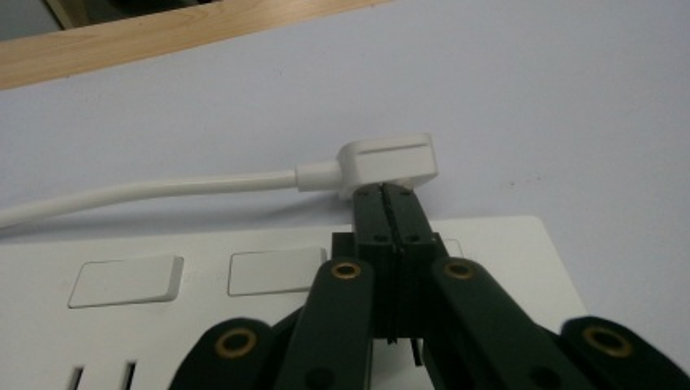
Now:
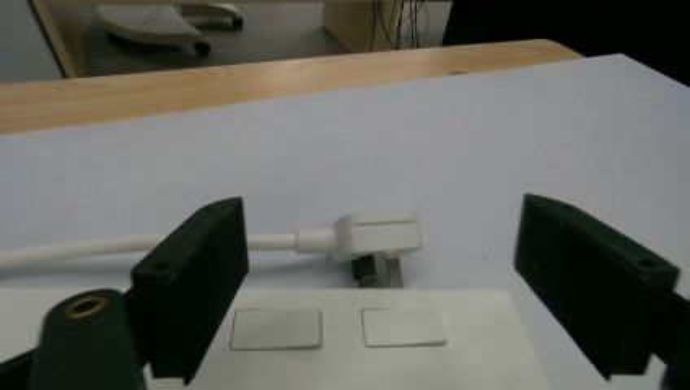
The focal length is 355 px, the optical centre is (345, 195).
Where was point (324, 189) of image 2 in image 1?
[329, 122]
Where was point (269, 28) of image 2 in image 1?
out of view
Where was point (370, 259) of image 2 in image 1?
[380, 191]
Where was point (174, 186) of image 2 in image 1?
[168, 132]
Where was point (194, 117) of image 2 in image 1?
[183, 58]
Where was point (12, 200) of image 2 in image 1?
[3, 160]
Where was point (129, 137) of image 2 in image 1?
[116, 85]
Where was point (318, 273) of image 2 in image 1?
[326, 212]
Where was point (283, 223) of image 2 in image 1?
[286, 162]
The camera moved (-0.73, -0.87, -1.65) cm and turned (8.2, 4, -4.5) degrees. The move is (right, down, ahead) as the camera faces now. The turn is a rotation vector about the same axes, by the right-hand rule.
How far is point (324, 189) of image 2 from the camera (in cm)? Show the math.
In image 1: (329, 122)
Lens distortion: small
With the camera's turn undone = (329, 122) rotated by (-8.2, -4, 4.5) degrees = (308, 172)
Shift in y = 172 - 189 = -17 px
Pixels from centre = 172 - 195 = -23 px
Depth = (focal length * move down - pixels from centre * move ahead) / shift = (355 * (-0.87) - (-23) * (-1.65)) / (-17) = (-308.85 - 37.95) / (-17) = -346.8 / (-17) = 20.4 cm
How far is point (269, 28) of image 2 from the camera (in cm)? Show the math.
In image 1: out of view, so can't triangulate
Depth ≈ 187.1 cm
